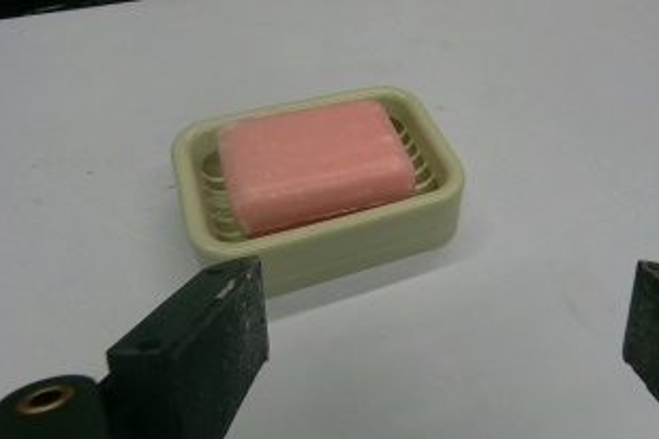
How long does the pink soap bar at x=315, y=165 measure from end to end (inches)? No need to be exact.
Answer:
It's 3 inches long.
